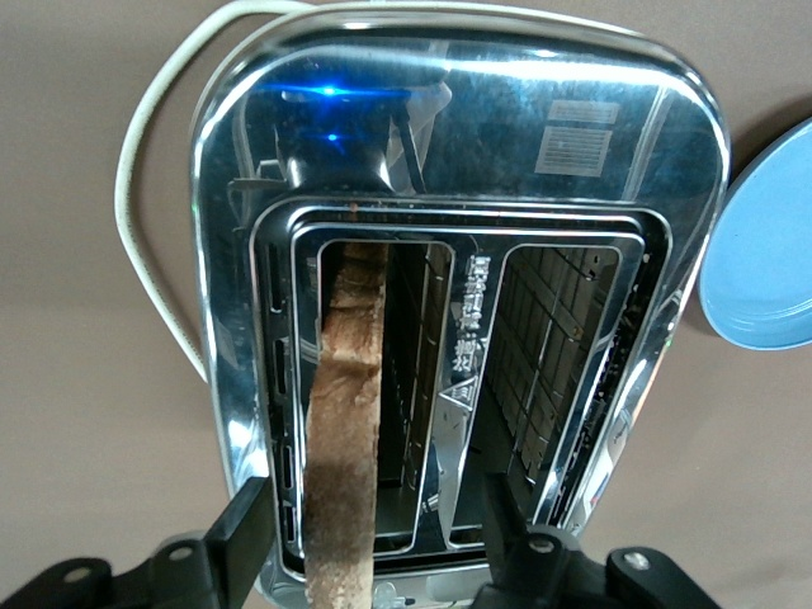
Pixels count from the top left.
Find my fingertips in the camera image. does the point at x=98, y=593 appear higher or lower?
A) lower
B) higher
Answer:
A)
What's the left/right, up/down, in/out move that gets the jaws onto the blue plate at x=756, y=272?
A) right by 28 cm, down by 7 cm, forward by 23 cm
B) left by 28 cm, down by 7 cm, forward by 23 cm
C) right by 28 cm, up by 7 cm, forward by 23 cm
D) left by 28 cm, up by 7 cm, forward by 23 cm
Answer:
C)
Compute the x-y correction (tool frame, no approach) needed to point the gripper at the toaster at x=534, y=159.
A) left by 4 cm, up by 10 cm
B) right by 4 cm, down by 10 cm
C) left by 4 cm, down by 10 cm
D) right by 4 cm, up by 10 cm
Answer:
D)
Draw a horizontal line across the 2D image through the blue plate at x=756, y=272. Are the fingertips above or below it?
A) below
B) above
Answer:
A)
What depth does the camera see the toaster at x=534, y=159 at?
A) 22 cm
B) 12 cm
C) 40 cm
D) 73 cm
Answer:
B)
